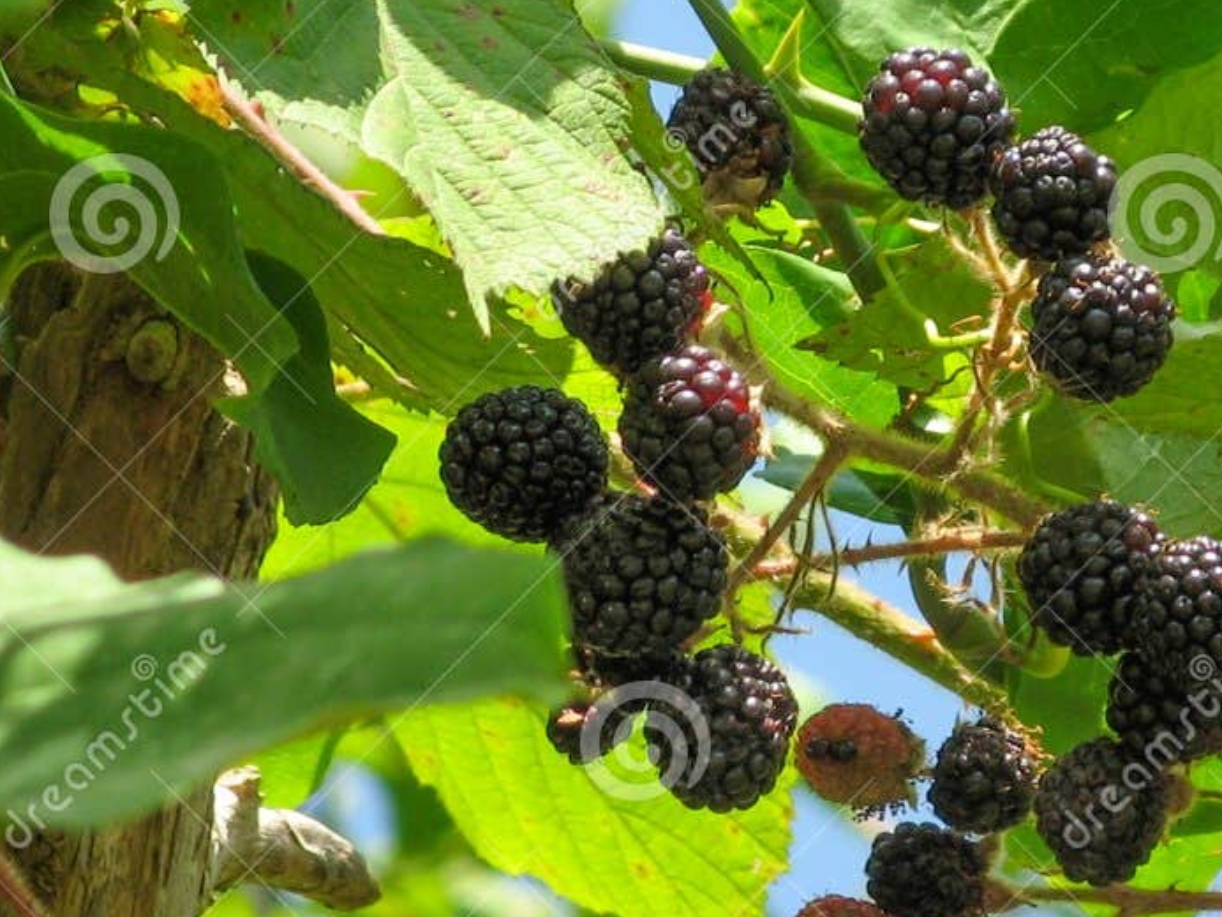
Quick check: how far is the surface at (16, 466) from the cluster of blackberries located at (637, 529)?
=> About 3.7 in.
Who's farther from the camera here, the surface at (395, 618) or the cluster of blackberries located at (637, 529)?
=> The cluster of blackberries located at (637, 529).
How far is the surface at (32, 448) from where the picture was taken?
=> About 22.0 in.
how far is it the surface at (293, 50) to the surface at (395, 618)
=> About 5.8 in.
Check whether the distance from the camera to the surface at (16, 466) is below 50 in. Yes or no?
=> Yes.
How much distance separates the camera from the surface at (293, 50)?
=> About 20.8 in.
